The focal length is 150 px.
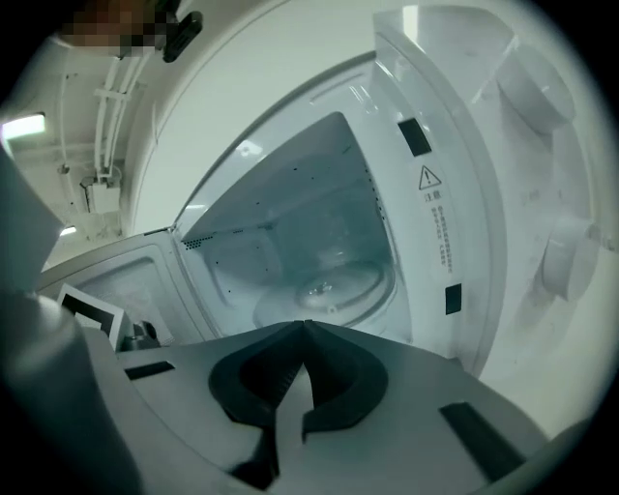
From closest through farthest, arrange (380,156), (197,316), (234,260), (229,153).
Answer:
(380,156), (229,153), (197,316), (234,260)

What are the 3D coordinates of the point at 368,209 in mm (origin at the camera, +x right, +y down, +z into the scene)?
(121, -80, 280)

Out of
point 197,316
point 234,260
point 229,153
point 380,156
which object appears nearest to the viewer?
point 380,156

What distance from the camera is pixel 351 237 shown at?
1.030ft

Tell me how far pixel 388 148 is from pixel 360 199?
0.23 meters

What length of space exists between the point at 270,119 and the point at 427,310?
0.17 metres

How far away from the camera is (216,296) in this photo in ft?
0.80

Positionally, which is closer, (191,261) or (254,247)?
(191,261)

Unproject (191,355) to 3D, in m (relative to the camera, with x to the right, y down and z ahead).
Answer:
(-0.054, 0.049, 0.048)

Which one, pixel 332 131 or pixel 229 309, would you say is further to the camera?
pixel 229 309

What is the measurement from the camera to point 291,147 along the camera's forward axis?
3.90 inches

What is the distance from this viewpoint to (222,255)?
27.2 cm

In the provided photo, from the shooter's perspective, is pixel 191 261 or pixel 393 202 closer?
pixel 393 202

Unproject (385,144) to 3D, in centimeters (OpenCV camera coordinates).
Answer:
(4.1, -5.6, 6.4)

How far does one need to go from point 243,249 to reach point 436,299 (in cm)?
33.7

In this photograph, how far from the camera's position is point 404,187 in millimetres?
66

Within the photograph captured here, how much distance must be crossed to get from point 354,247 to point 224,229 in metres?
0.28

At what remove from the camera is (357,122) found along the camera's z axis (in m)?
0.07

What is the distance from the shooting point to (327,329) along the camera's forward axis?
8.5 cm

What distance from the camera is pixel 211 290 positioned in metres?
0.24

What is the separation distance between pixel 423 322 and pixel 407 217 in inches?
2.89

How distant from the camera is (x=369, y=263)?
10.84 inches
